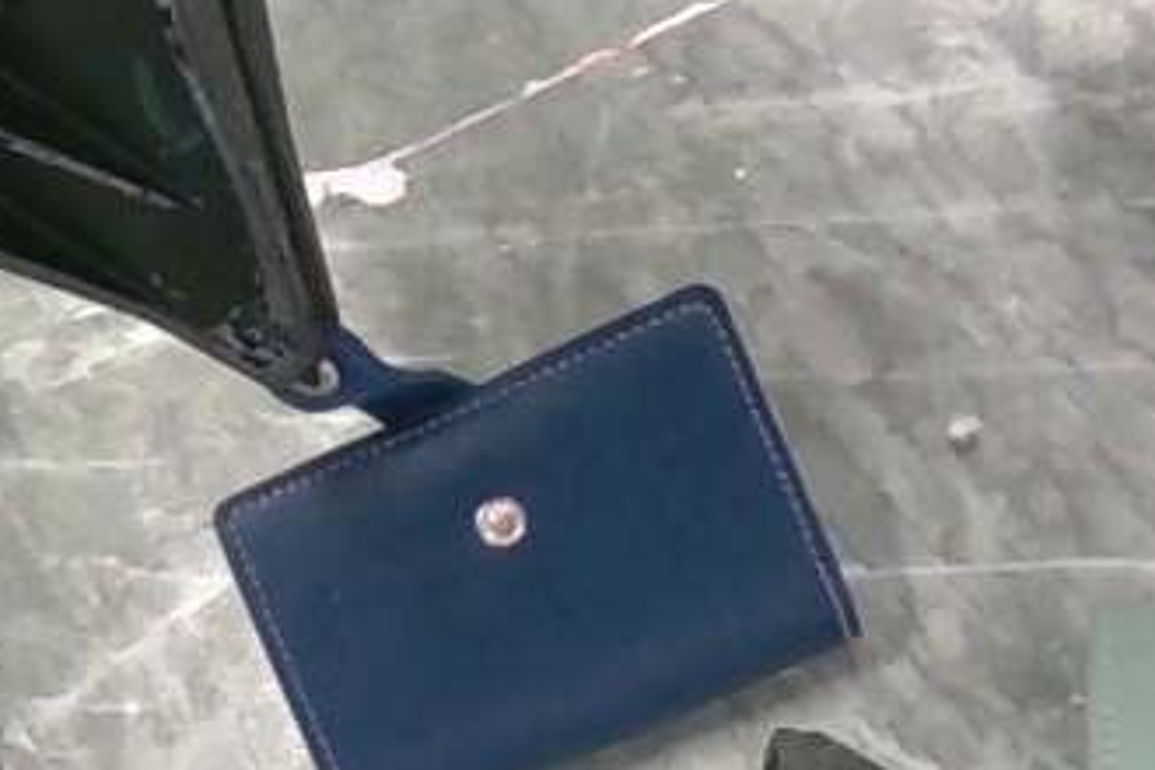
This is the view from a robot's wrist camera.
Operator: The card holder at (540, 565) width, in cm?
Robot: The width across the card holder at (540, 565) works out to 7.3 centimeters.
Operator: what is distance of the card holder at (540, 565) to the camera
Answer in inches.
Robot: Looking through the camera, the card holder at (540, 565) is about 11.4 inches away.
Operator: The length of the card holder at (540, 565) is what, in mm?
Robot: A ruler laid along the card holder at (540, 565) would read about 107 millimeters.
